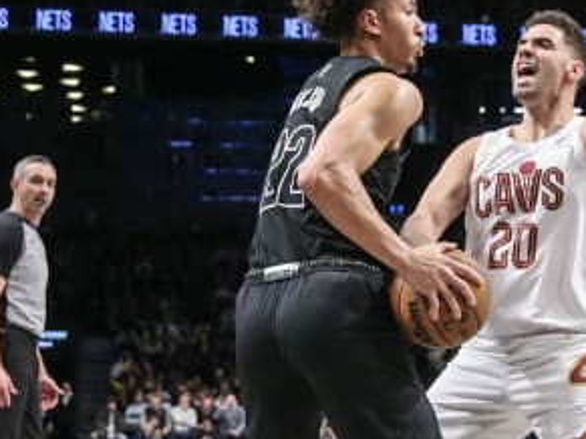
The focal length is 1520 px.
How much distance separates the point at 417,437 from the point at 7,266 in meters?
3.16

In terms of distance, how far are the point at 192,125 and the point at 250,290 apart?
28515mm

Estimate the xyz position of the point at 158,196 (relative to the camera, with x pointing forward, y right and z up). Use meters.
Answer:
(30.96, -2.69, 0.46)

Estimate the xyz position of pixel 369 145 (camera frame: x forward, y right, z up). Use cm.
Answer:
(329, 17, 16)

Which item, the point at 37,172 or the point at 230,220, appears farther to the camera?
the point at 230,220

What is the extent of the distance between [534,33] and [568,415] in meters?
1.09

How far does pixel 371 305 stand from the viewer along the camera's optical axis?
3272 millimetres

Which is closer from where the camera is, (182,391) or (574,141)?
(574,141)

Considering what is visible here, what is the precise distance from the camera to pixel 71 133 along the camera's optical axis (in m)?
31.4

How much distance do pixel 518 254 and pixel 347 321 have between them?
945mm

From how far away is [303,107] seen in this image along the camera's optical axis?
352cm

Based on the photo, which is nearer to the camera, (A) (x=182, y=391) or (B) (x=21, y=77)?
(A) (x=182, y=391)

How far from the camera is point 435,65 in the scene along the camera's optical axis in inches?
1275

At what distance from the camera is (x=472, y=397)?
402cm

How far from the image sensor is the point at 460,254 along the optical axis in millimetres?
3354

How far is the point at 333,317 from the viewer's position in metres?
3.22

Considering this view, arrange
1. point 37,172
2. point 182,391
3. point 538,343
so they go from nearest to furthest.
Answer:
1. point 538,343
2. point 37,172
3. point 182,391

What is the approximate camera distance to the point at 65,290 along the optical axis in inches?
1076

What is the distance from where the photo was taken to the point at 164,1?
100ft

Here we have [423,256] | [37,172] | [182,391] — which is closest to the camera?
[423,256]

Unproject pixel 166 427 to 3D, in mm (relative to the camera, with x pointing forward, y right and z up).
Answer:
(20890, -1721, -2844)

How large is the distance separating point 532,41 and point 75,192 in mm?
26909

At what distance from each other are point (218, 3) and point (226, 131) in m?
2.74
